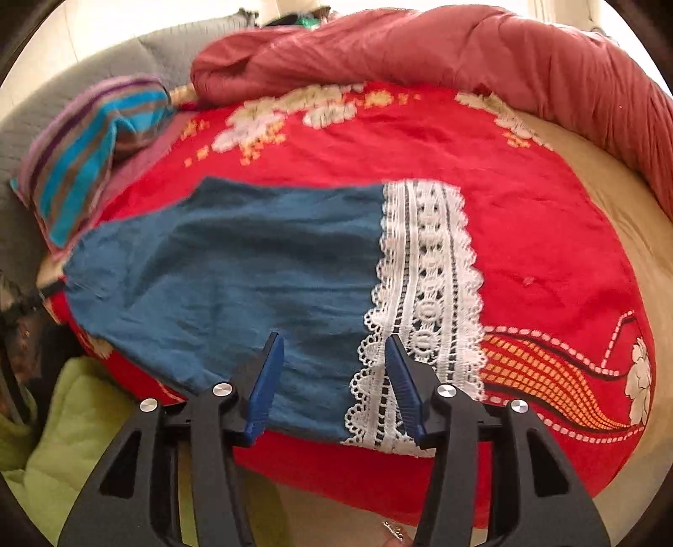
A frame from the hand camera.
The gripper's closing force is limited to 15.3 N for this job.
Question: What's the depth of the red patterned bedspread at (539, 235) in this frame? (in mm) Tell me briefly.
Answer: 167 millimeters, roughly.

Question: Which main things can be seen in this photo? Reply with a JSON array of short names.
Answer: ["blue garment", "lace trim", "patterned bedspread", "rolled pinkish-red bedding", "striped fabric item", "green cushion-like item", "gripper jaws"]

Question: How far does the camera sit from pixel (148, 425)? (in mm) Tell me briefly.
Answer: Looks like 52 millimeters.

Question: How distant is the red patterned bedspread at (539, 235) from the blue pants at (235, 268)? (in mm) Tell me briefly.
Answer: About 259 millimeters.

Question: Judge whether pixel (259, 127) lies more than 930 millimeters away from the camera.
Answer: no

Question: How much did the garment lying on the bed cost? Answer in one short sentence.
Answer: The photo doesn't show what the garment cost, so I can't tell.

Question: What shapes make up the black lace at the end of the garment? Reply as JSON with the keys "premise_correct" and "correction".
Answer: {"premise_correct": false, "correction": "The lace at the end of the garment is white, not black."}

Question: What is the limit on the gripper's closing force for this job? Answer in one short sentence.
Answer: The gripper's closing force is limited to 15.3 N.

